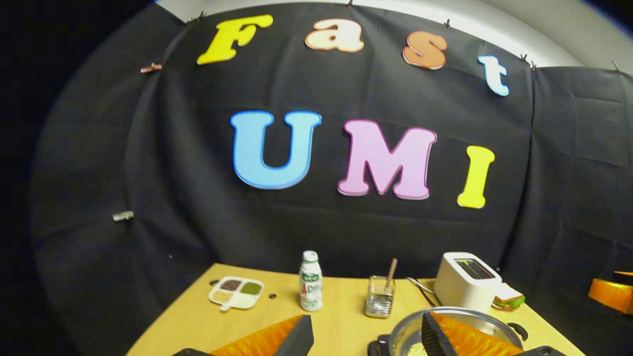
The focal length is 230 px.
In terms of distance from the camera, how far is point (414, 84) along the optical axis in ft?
2.58

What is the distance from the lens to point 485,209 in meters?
0.76

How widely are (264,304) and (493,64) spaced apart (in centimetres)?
145.4

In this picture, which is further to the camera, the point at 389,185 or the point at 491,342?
the point at 389,185

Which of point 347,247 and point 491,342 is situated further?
point 347,247

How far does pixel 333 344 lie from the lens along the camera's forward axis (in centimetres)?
40.0

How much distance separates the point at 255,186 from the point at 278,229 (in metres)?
0.20

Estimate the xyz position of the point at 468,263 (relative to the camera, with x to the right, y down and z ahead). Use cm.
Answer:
(44.3, 27.8, 51.8)

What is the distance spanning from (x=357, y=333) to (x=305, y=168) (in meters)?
0.62

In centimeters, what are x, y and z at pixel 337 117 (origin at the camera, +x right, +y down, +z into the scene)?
(6.7, -25.4, 81.2)

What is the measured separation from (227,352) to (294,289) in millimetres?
662

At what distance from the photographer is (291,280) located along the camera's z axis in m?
0.72

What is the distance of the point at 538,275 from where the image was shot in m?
0.55

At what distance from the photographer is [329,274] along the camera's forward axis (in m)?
0.83

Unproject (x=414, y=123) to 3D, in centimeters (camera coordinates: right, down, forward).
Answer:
(35.6, -25.0, 79.2)

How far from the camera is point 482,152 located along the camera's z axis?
75.9cm

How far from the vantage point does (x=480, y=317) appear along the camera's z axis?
30.1 cm

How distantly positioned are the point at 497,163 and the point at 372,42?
797mm

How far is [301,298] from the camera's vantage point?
21.44 inches

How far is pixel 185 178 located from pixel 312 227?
559 millimetres

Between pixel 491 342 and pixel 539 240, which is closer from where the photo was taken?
pixel 491 342
